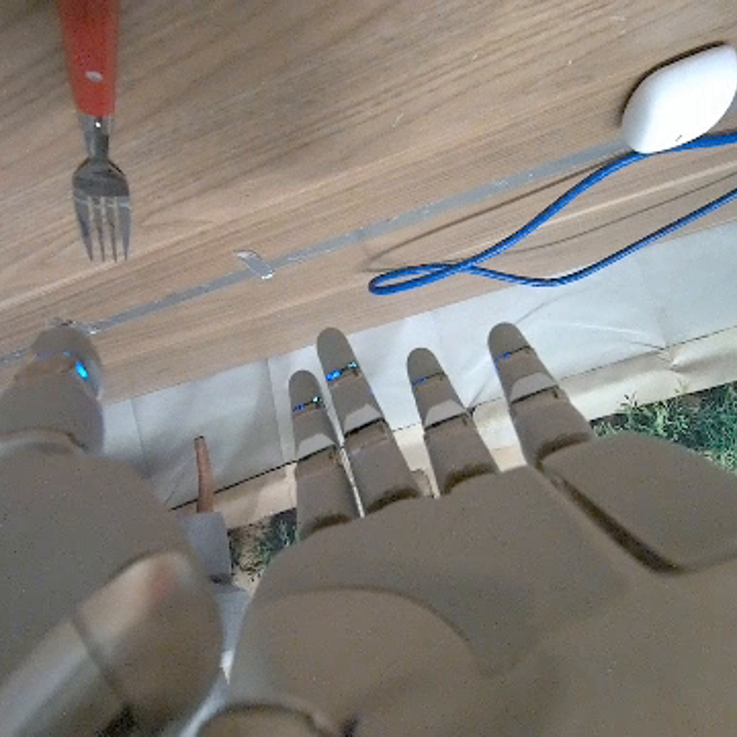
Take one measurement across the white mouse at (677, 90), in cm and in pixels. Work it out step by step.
Actual span ≈ 3.9 cm
Edges: (665, 65), (699, 133)
Span in the image = sqrt((699 - 665)^2 + (133 - 65)^2) = 76 px
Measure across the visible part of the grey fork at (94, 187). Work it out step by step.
Actual span ≈ 2.4 cm
Edges: (75, 190), (125, 184)
Span in the image = sqrt((125 - 75)^2 + (190 - 184)^2) = 50 px
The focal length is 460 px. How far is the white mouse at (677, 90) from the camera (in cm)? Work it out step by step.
Distance from the camera = focal length * actual span / span in the image = 460 * 3.9 / 76 = 23.6 cm
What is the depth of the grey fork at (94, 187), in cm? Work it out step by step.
Distance from the camera = focal length * actual span / span in the image = 460 * 2.4 / 50 = 22.1 cm
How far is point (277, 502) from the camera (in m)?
0.601
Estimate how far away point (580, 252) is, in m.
0.485
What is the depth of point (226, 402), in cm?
66.5
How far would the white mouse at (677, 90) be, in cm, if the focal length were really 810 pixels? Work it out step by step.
Distance from the camera = focal length * actual span / span in the image = 810 * 3.9 / 76 = 41.6 cm
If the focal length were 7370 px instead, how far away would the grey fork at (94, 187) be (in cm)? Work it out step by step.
Distance from the camera = focal length * actual span / span in the image = 7370 * 2.4 / 50 = 353.8 cm
